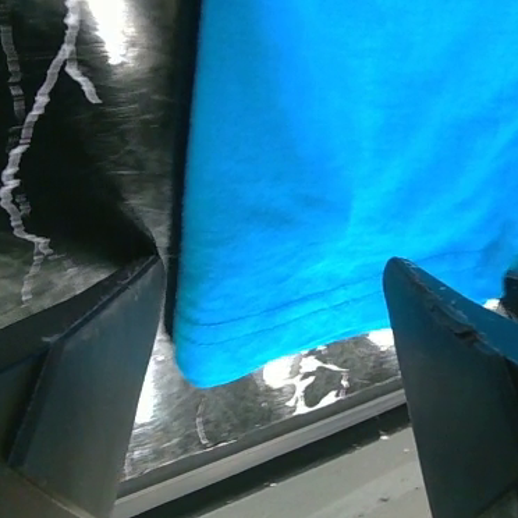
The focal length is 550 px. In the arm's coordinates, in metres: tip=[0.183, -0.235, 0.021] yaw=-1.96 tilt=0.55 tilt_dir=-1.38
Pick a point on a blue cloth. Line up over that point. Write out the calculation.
Blue cloth: pixel (435, 38)
Spot straight below the gripper: (259, 262)
Gap right in the picture ≈ 0.055 m
Gap up in the picture ≈ 0.055 m
Picture right, in the arm's axes = (cos(yaw), sin(yaw)) = (cos(-1.96), sin(-1.96)) = (-0.379, -0.925)
Picture up, in the arm's axes = (-sin(yaw), cos(yaw)) = (0.925, -0.379)
Move = gap right * picture right + gap up * picture up = 0.055 * (-0.379, -0.925) + 0.055 * (0.925, -0.379) = (0.030, -0.072) m
Goal = tip + move = (0.183, -0.235) + (0.030, -0.072) = (0.213, -0.307) m
Distance to move = sqrt(0.030^2 + (-0.072)^2) = 0.078 m
Lined up already (within 0.02 m)? 0.078 >= 0.02, so no
